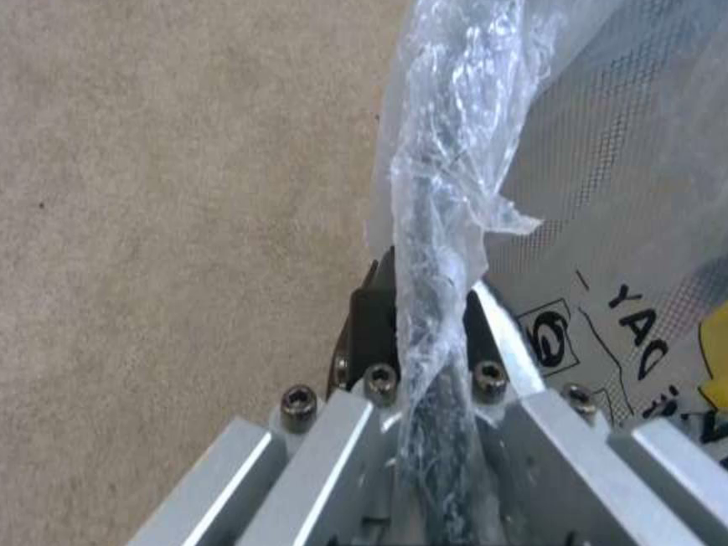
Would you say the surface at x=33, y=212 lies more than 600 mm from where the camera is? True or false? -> False.
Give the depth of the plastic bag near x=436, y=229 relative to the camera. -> 10.1 cm.
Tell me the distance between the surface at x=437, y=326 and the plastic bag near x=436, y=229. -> Around 1.8 cm, point to point.
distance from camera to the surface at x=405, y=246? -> Somewhere near 10.2 cm.
